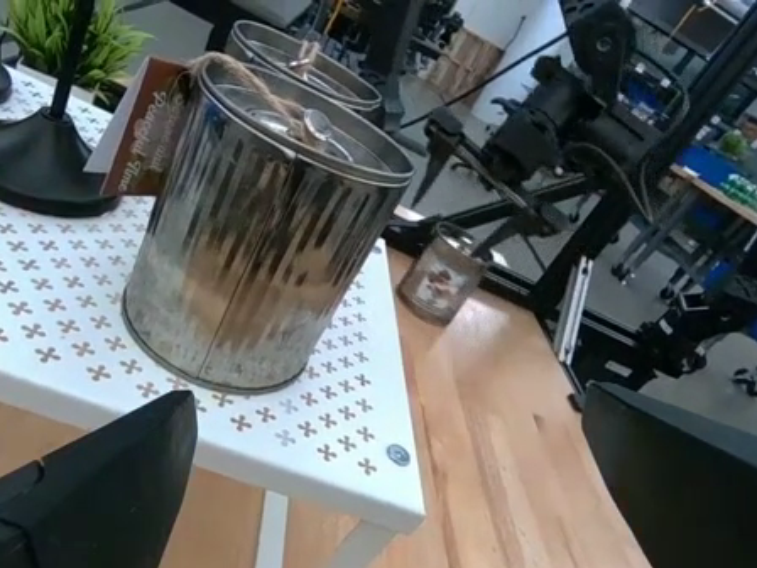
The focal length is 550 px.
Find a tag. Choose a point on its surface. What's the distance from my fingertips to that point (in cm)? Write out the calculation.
Where the fingertips would meet: pixel (386, 406), depth ≈ 11.0 cm
Tag: pixel (137, 144), depth ≈ 18.4 cm
Forward = object depth − fingertip depth = 18.4 − 11.0 = 7.4 cm
Right of the fingertips ≈ -7.7 cm
Down from the fingertips ≈ -7.5 cm
Straight-line distance = √(forward² + right² + down²) = √(7.4² + (-7.7)² + (-7.5)²) = 13.0 cm
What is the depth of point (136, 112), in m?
0.17
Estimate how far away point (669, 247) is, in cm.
399.6
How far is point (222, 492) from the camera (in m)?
0.33
